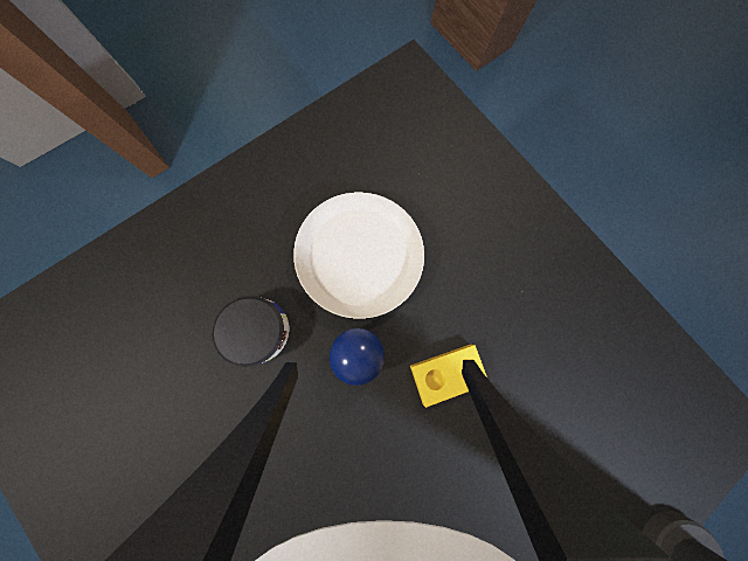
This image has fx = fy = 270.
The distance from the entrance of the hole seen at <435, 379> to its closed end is 0.01 m.
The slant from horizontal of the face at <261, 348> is 0°.
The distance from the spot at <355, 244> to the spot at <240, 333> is 0.19 m.
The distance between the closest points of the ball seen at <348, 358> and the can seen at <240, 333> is 0.06 m.
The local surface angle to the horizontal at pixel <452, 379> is 0°.
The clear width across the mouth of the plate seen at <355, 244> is 0.17 m.
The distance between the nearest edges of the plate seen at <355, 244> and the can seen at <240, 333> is 0.04 m.
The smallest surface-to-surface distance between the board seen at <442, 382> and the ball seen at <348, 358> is 0.04 m.
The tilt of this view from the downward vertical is 10°.
